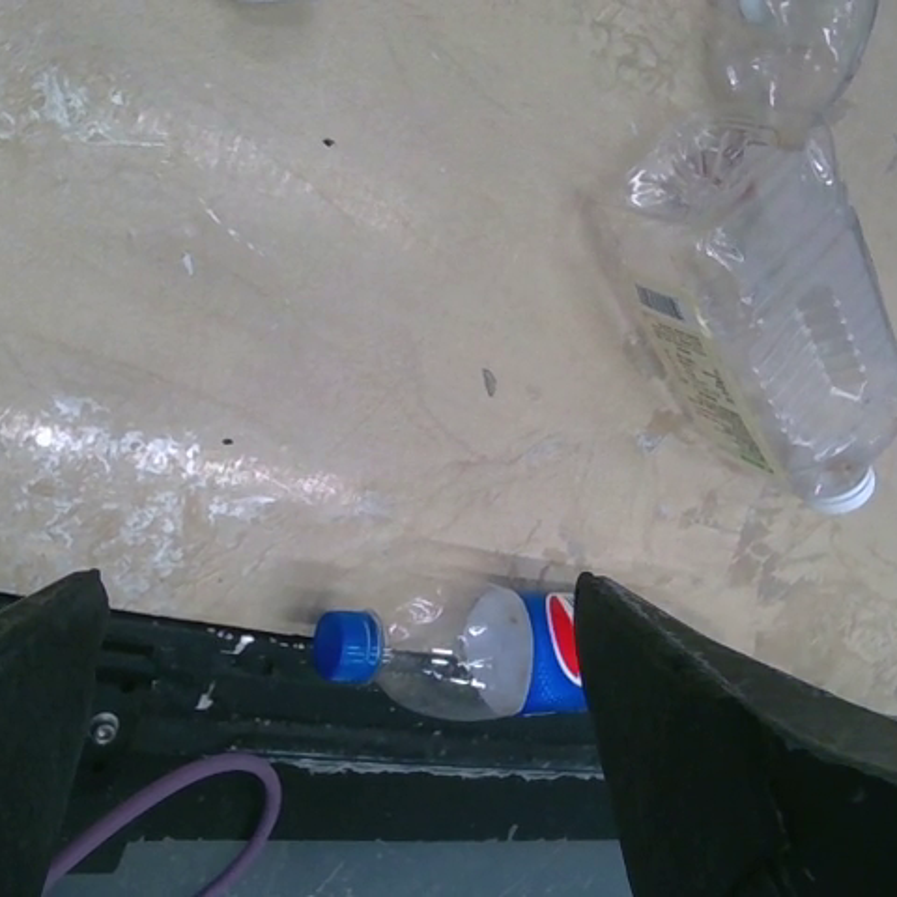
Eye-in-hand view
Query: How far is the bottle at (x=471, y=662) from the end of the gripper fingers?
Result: Approx. 22.9cm.
